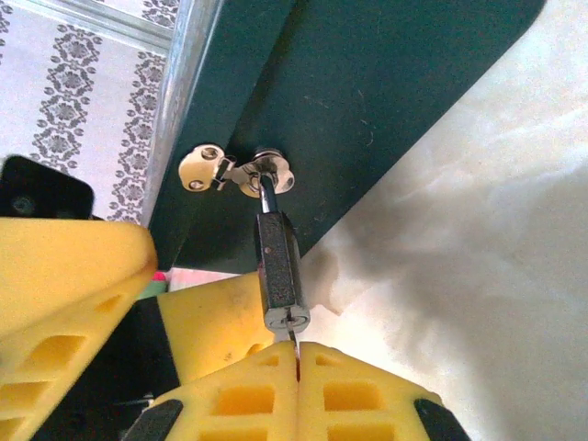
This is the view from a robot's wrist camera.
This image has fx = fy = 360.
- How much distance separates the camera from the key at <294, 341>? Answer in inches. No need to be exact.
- 4 in.
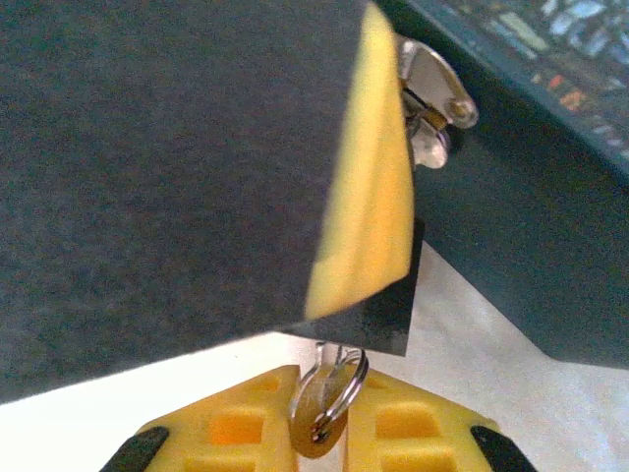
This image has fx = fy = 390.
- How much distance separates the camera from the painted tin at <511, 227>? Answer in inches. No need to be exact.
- 3 in.
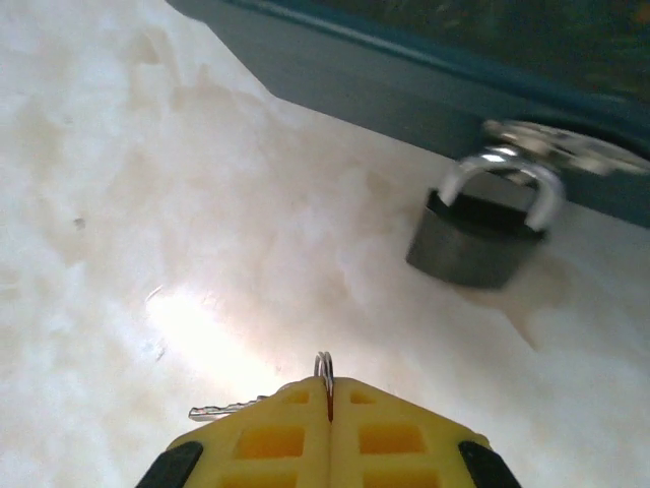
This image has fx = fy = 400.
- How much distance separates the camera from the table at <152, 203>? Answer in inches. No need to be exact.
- 6 in.
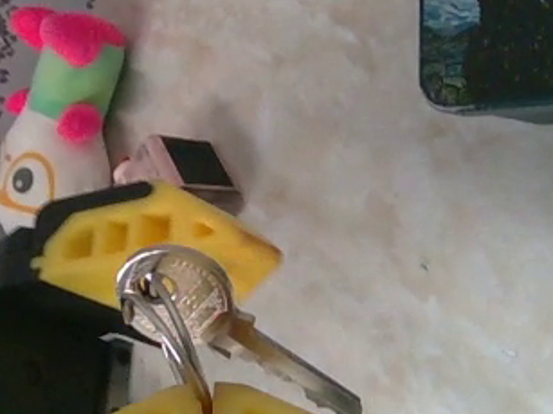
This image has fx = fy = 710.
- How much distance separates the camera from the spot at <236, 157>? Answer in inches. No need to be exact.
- 18 in.
